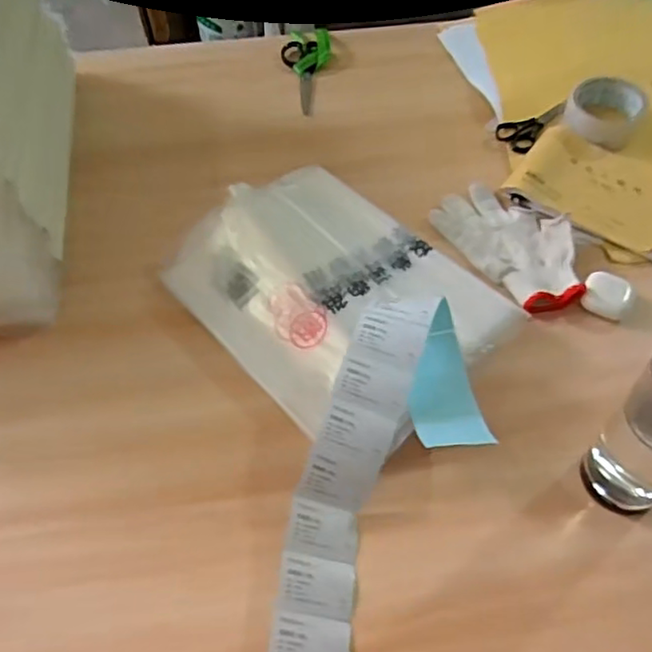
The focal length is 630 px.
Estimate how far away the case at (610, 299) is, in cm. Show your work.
Opposite edges: (584, 284), (632, 304)
True span across the view: about 5.3 cm
Apparent span = sqrt((632 - 584)^2 + (304 - 284)^2) = 52 px
Distance from the camera = focal length * true span / apparent span = 630 * 5.3 / 52 = 64.2 cm
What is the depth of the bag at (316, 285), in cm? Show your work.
Opposite edges: (285, 174), (473, 360)
True span across the view: about 26.4 cm
Apparent span = sqrt((473 - 285)^2 + (360 - 174)^2) = 264 px
Distance from the camera = focal length * true span / apparent span = 630 * 26.4 / 264 = 63.0 cm
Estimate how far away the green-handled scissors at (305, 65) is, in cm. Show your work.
Opposite edges: (294, 33), (310, 116)
True span across the view: about 11.9 cm
Apparent span = sqrt((310 - 294)^2 + (116 - 33)^2) = 85 px
Distance from the camera = focal length * true span / apparent span = 630 * 11.9 / 85 = 88.2 cm
